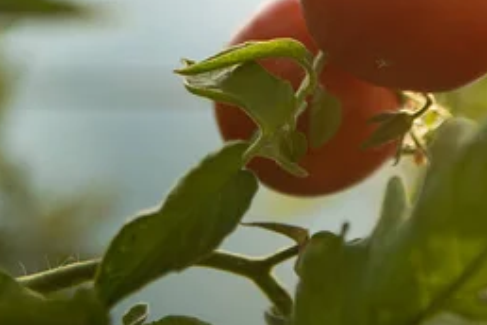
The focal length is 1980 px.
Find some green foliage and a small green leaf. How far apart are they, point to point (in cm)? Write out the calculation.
Green foliage: at (463, 212), depth ≈ 48.1 cm
Small green leaf: at (178, 225), depth ≈ 53.0 cm
Difference across the image ≈ 7.4 cm
Depth difference = 53.0 − 48.1 = 4.9 cm
Total distance = √(difference across the image² + depth difference²) = √(7.4² + 4.9²) = 8.9 cm
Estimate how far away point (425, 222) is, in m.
0.487
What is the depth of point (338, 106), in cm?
70.9
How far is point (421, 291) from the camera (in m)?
0.500
